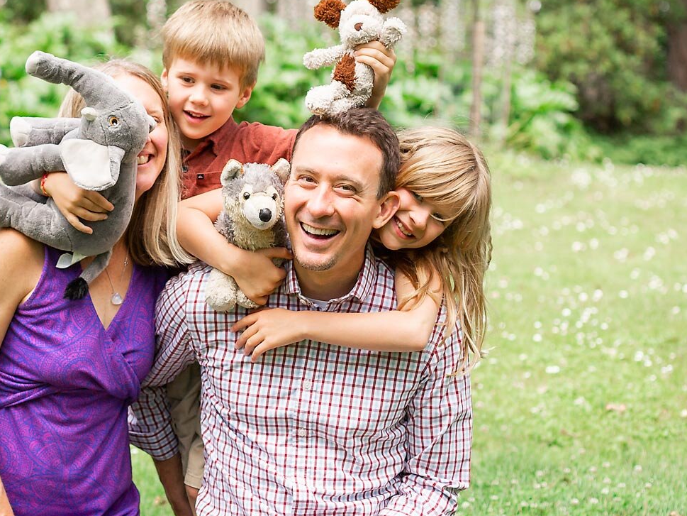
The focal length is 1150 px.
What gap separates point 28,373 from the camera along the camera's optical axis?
9.92 feet

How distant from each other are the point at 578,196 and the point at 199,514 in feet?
26.8

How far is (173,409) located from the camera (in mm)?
3631

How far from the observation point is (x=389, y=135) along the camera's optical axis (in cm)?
294

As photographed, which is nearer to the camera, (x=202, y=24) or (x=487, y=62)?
(x=202, y=24)

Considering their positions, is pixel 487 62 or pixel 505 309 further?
pixel 487 62

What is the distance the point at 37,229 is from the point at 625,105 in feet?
49.6

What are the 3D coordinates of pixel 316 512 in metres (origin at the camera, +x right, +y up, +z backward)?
(-0.07, -0.68, -3.06)

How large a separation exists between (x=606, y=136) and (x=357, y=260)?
48.9ft

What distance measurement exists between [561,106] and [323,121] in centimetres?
1101

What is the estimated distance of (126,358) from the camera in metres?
3.12

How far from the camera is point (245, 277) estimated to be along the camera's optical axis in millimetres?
2977

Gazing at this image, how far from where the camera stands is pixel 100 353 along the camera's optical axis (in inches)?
120

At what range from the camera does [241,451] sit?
3123 millimetres

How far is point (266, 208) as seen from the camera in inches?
112

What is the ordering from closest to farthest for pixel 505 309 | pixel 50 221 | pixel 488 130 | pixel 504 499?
pixel 50 221 → pixel 504 499 → pixel 505 309 → pixel 488 130

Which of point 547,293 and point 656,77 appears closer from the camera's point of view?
point 547,293

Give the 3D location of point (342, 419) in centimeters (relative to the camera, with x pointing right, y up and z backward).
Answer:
(0, -43, -308)

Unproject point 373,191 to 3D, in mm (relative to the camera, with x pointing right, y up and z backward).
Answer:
(74, 165, -2907)

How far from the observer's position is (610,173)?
1229cm

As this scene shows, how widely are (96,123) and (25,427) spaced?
2.92ft

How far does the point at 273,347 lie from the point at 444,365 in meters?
0.47

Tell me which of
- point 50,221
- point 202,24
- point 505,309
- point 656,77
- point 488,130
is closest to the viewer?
point 50,221
